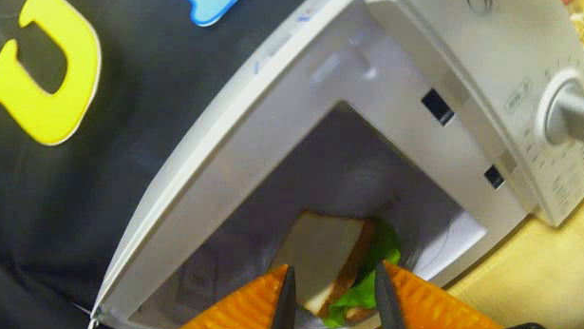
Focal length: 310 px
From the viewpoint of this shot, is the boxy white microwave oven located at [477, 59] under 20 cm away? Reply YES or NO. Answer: YES
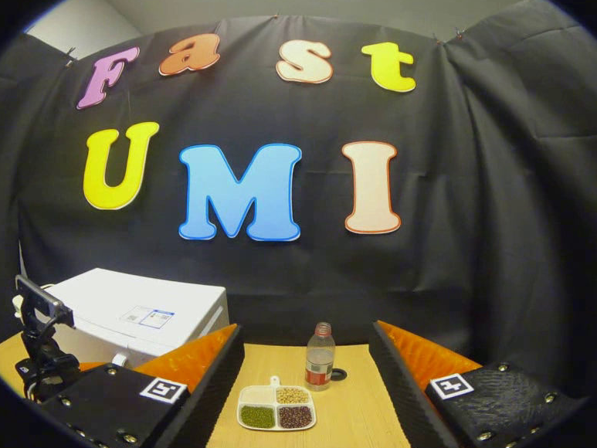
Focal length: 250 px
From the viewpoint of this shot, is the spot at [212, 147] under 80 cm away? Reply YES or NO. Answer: YES
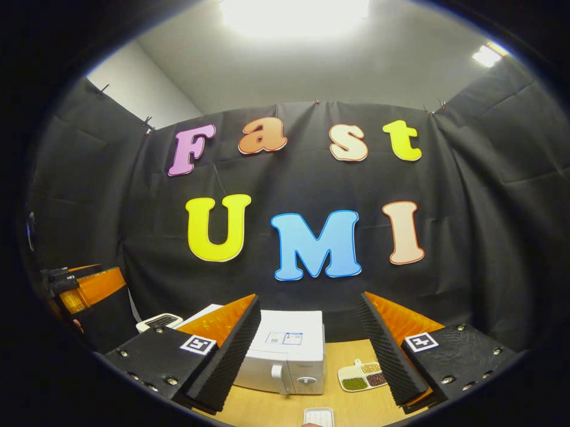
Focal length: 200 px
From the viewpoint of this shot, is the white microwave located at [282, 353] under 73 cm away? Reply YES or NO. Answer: YES
